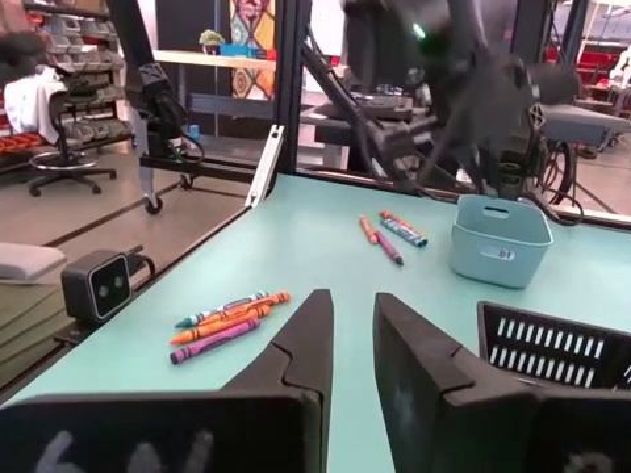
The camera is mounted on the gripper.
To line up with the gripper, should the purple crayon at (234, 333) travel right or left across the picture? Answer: right
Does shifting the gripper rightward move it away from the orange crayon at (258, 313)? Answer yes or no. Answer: yes
